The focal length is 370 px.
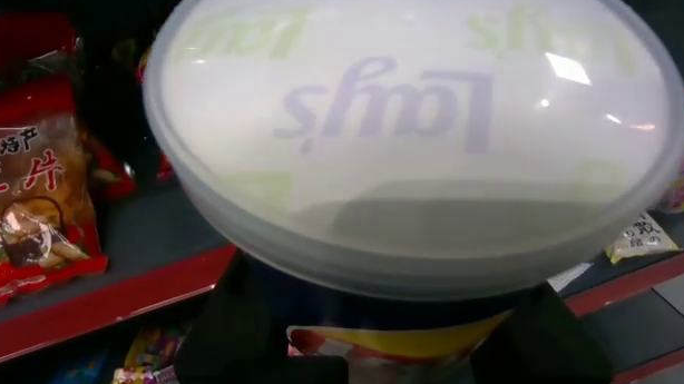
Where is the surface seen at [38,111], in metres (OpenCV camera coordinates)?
(-0.365, -0.096, 0.436)

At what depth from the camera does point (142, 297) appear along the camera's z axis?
0.366 metres

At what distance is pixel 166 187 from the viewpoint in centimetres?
48.8

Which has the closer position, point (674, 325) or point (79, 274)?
point (79, 274)

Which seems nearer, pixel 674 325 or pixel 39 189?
pixel 39 189

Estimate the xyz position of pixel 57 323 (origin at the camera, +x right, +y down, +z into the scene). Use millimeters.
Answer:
(-292, 135, 366)

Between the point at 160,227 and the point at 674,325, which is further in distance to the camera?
the point at 674,325

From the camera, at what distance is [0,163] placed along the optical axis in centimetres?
41.3

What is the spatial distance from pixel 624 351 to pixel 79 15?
1378 millimetres

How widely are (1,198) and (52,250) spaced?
0.086 m

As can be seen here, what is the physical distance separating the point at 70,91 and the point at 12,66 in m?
0.088

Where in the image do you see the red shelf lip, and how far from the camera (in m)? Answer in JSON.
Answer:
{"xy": [109, 306], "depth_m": 0.367}

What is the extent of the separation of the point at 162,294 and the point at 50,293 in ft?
0.402

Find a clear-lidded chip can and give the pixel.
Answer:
(416, 139)

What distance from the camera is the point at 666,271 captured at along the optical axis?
0.701 metres

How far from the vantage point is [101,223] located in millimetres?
453

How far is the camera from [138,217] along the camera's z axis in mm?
445

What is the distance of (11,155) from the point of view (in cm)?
41.7

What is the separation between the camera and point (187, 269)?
1.196ft
